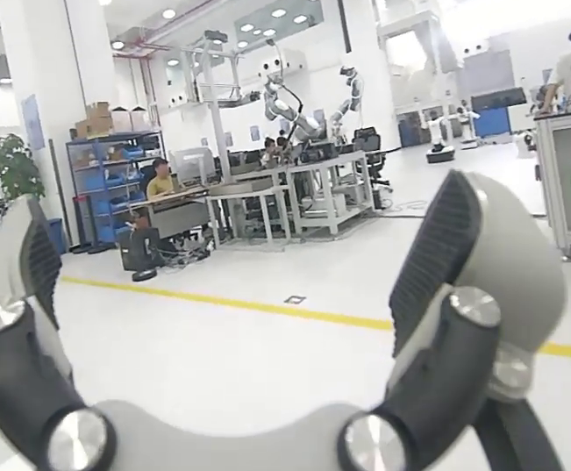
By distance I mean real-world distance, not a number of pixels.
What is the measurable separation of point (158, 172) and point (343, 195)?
2.165m

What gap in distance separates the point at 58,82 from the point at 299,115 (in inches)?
131.80

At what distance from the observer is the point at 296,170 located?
397.9 centimetres

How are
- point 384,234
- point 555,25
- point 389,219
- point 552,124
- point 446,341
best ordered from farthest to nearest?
point 555,25 → point 389,219 → point 384,234 → point 552,124 → point 446,341

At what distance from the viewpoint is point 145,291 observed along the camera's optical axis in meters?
3.428

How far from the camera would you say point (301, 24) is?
7.006 m

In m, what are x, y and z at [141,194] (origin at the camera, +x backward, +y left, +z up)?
(-4.926, 1.913, 0.564)

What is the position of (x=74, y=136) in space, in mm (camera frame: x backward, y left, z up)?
(-4790, 2874, 1343)

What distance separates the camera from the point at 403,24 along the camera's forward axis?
6.924m

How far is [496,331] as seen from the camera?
3.03 inches

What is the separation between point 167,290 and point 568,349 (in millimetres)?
2608

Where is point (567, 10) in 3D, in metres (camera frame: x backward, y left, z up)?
(-6.497, -4.494, 3.704)

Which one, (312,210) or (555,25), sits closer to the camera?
(312,210)

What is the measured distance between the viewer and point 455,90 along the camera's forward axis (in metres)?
7.061

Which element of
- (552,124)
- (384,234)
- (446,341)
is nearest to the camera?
(446,341)

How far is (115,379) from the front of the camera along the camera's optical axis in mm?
2140

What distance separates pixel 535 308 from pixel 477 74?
8.149 m

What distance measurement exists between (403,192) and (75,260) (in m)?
4.417

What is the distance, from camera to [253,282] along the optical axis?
326.7 cm

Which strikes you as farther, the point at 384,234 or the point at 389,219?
the point at 389,219

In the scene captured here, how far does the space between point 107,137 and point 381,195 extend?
11.904ft

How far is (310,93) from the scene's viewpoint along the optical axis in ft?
23.563

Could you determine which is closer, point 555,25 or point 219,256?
point 219,256
